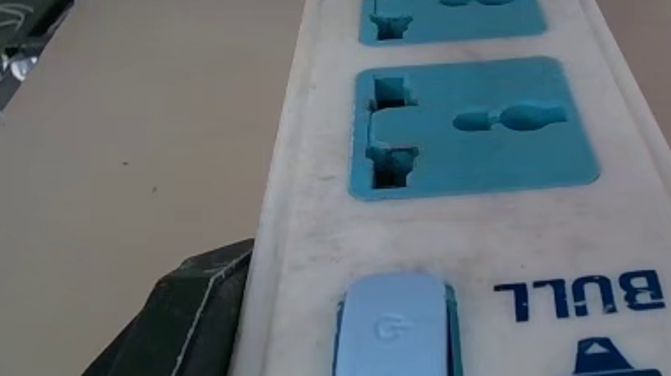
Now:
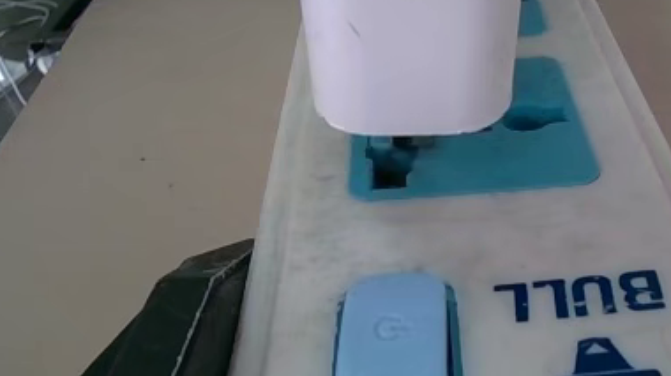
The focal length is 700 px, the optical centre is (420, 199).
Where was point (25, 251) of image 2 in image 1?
[5, 254]
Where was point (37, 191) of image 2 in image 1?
[18, 193]
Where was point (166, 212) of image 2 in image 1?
[151, 216]
